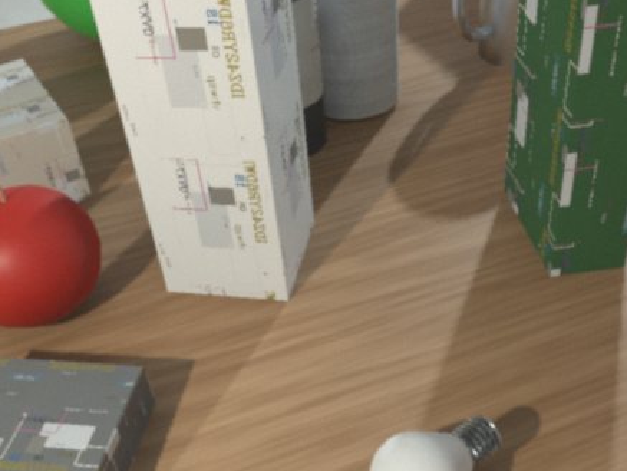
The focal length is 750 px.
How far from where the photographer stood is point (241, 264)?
1.354ft

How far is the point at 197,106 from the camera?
13.99 inches

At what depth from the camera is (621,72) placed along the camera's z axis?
1.137ft

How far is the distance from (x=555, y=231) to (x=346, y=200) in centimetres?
14.5

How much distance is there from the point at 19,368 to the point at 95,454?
0.07m

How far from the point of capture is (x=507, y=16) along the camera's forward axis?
23.74 inches

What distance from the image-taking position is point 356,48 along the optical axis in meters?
0.54

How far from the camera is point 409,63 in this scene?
0.65 metres

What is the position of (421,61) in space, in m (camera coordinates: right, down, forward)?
(0.093, -0.152, 0.652)

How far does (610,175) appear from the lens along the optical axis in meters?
0.38

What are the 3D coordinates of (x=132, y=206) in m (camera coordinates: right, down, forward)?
(-0.123, -0.020, 0.512)

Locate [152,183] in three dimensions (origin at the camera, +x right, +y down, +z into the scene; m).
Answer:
(-0.083, -0.027, 0.390)

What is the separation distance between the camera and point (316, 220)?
48.1cm

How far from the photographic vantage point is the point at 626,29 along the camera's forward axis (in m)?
0.33
